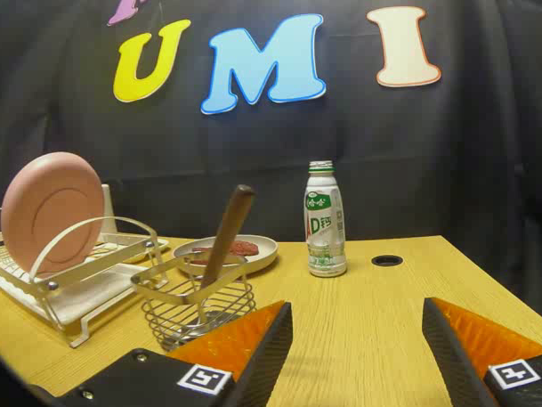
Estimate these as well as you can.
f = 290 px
Of the wooden table at [359, 373] and the point at [236, 182], the shallower in depth is the wooden table at [359, 373].
Of the white drink bottle at [325, 221] and the wooden-handled spoon at [227, 234], the shallower in depth is the wooden-handled spoon.
Of the point at [171, 20] and the point at [312, 379], the shallower in depth is the point at [312, 379].
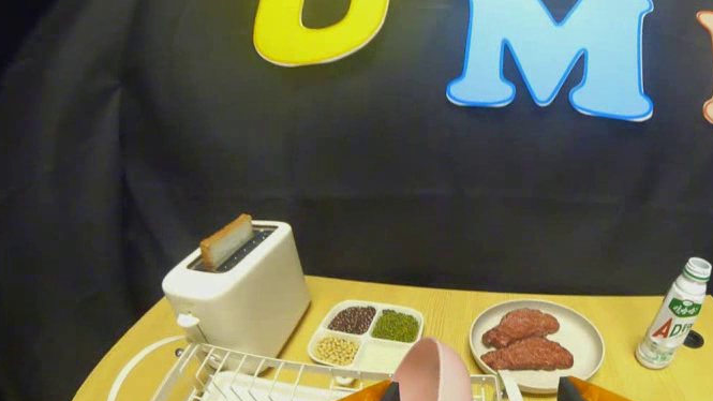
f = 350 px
Of the point at [700, 272] and the point at [356, 5], the shallower in depth is the point at [700, 272].
Of the point at [239, 357] and the point at [630, 247], the shallower in depth is the point at [239, 357].
Of the white toaster at [240, 286] and the point at [489, 281], the shallower in depth is the white toaster at [240, 286].
